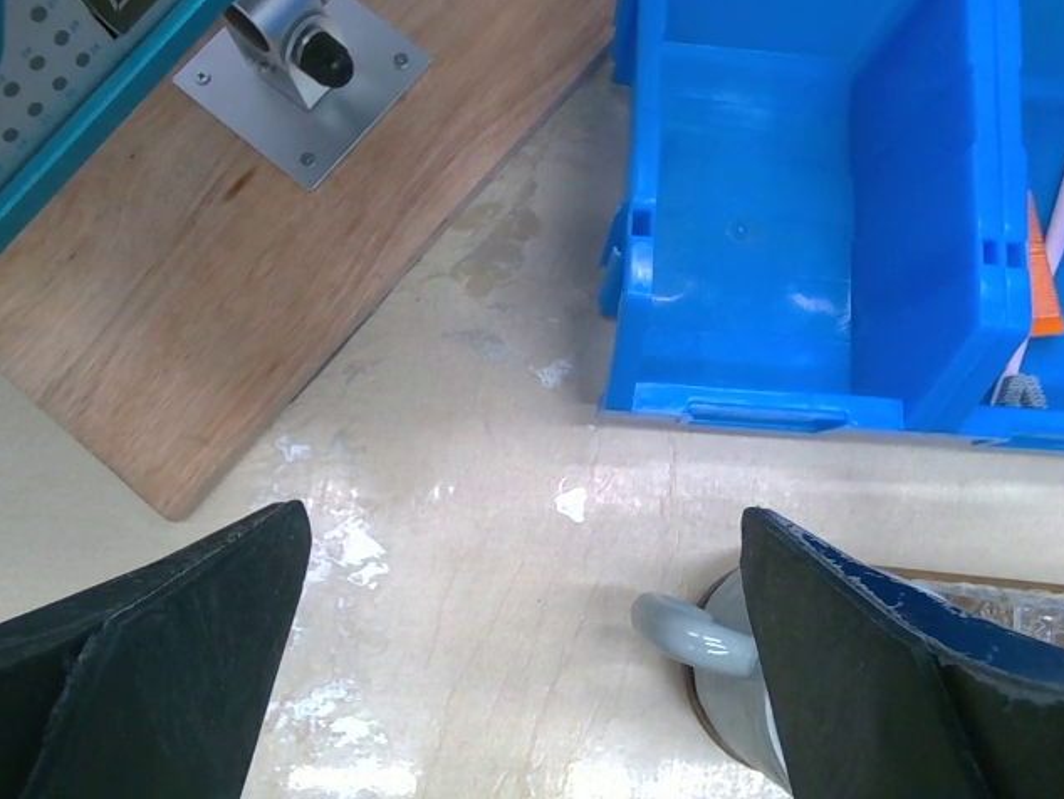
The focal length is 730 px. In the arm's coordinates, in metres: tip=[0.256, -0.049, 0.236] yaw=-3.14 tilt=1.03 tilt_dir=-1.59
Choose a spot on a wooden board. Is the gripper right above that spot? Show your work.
Wooden board: at (190, 279)
Spot straight below the gripper: (522, 531)
Gap right in the picture ~ -0.174 m
Gap up in the picture ~ 0.124 m
Picture right, in the arm's axes = (cos(yaw), sin(yaw)) = (cos(-3.14), sin(-3.14)) = (-1.000, -0.002)
Picture up, in the arm's axes = (-sin(yaw), cos(yaw)) = (0.002, -1.000)
Move = gap right * picture right + gap up * picture up = -0.174 * (-1.000, -0.002) + 0.124 * (0.002, -1.000) = (0.174, -0.124) m
New position = tip + move = (0.256, -0.049) + (0.174, -0.124) = (0.430, -0.173) m
Distance to move = sqrt(0.174**2 + (-0.124)**2) = 0.214 m
Lined up (within 0.02 m)? 0.214 >= 0.02, so no
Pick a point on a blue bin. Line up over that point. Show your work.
Blue bin: at (818, 277)
Spot straight below the gripper: (522, 531)
Gap right in the picture ~ 0.160 m
Gap up in the picture ~ 0.138 m
Picture right, in the arm's axes = (cos(yaw), sin(yaw)) = (cos(-3.14), sin(-3.14)) = (-1.000, -0.002)
Picture up, in the arm's axes = (-sin(yaw), cos(yaw)) = (0.002, -1.000)
Move = gap right * picture right + gap up * picture up = 0.160 * (-1.000, -0.002) + 0.138 * (0.002, -1.000) = (-0.160, -0.138) m
New position = tip + move = (0.256, -0.049) + (-0.160, -0.138) = (0.096, -0.187) m
Distance to move = sqrt((-0.160)**2 + (-0.138)**2) = 0.211 m
Lined up before moving (within 0.02 m)? 0.211 >= 0.02, so no
